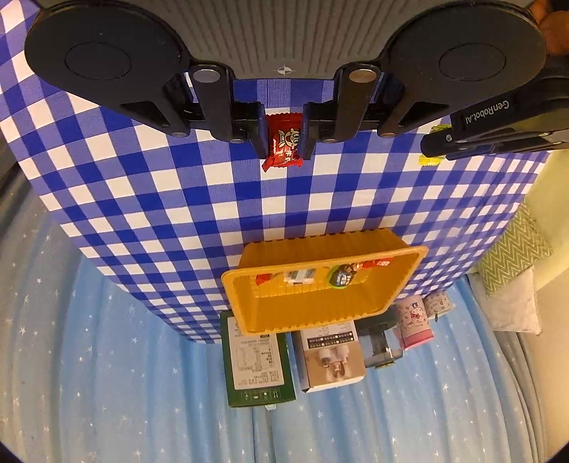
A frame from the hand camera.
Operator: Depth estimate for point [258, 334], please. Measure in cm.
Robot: 48.3
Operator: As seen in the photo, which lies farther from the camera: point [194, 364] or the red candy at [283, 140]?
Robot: point [194, 364]
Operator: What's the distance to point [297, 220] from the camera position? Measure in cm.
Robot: 33.6
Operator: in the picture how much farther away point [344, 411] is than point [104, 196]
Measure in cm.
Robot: 44.9
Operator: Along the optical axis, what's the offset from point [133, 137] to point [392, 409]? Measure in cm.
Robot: 49.5
